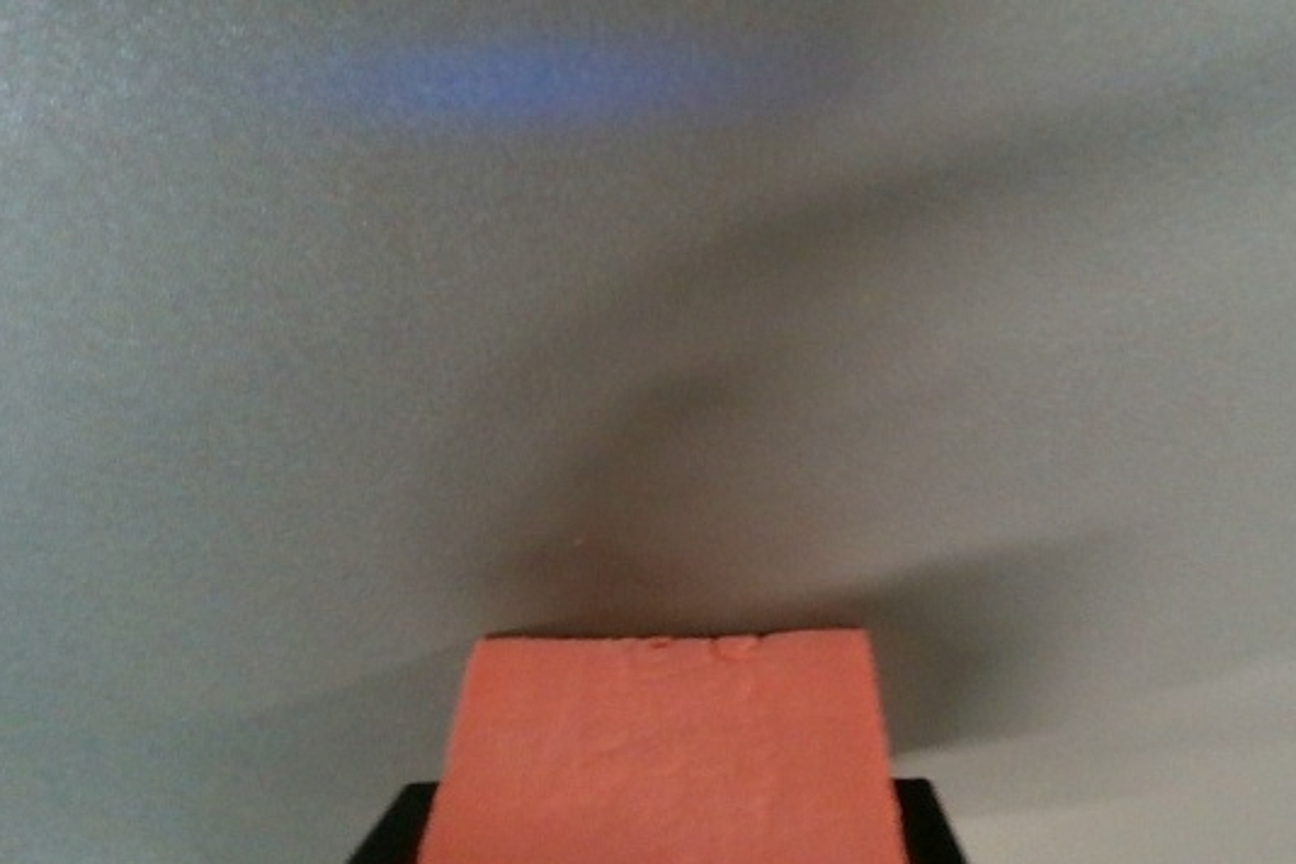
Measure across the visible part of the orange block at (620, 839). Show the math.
Real size ≈ 6.0 cm
Edges: (423, 839), (901, 839)
Apparent size = 901 - 423 = 478 px
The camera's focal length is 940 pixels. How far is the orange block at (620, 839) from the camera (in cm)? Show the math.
Distance from the camera = focal length × real size / apparent size = 940 × 6.0 / 478 = 11.8 cm
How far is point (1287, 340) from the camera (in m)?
0.12
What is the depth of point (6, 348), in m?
0.12
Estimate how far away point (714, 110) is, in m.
0.10
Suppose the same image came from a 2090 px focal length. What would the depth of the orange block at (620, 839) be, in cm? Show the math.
Distance from the camera = focal length × real size / apparent size = 2090 × 6.0 / 478 = 26.2 cm
